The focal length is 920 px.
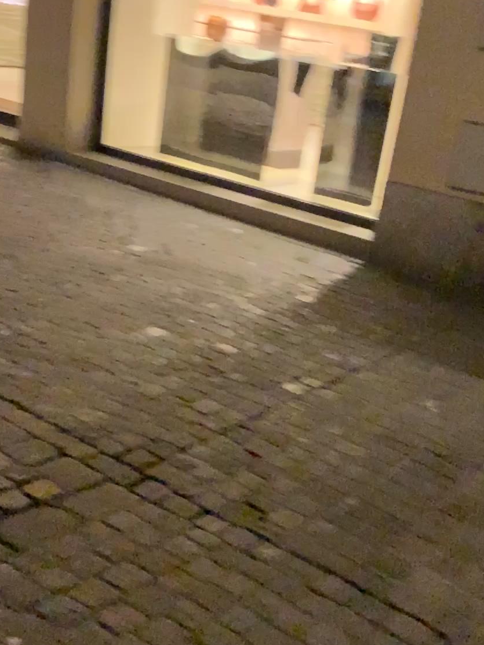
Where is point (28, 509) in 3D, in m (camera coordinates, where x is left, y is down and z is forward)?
(0.57, 0.50, 2.45)

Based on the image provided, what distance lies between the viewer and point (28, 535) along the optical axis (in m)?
2.33

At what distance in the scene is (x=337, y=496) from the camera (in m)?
2.77

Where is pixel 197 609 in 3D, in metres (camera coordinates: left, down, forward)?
(0.10, 0.67, 2.14)

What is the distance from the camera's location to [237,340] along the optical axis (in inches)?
153

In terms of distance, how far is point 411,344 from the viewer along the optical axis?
4119mm

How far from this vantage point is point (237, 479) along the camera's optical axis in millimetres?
2792

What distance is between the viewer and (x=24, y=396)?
3.11 meters

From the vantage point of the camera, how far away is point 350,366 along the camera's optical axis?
3.78 meters

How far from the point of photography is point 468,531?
2.67 meters

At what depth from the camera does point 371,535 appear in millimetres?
2585
